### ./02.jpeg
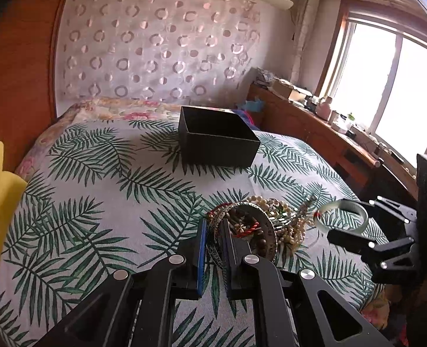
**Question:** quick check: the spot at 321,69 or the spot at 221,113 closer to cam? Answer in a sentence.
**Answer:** I'd say the spot at 221,113.

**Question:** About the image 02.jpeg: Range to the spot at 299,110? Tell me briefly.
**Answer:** Close to 1.5 meters.

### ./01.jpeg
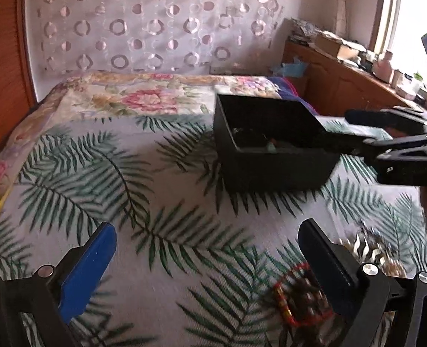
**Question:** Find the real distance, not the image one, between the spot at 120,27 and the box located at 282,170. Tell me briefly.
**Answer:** Approximately 1.9 meters.

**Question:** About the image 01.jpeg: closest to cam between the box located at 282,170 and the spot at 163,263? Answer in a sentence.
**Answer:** That's the spot at 163,263.

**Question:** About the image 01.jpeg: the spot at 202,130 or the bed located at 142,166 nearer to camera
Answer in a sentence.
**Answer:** The bed located at 142,166 is closer.

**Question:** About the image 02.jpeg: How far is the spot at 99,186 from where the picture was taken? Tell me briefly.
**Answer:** About 0.2 meters.

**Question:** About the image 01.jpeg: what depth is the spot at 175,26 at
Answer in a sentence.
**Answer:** It's 1.6 meters away.

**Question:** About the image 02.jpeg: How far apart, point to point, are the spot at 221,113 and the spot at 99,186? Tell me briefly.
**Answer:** Around 0.3 meters, point to point.

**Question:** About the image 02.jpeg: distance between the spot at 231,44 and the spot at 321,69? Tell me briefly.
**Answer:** 1.1 meters

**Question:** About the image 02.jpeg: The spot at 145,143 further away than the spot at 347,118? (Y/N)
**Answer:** N

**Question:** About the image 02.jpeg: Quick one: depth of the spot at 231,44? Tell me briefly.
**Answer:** Approximately 1.7 meters.

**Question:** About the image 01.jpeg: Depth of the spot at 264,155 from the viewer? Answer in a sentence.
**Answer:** It's about 0.2 meters away.

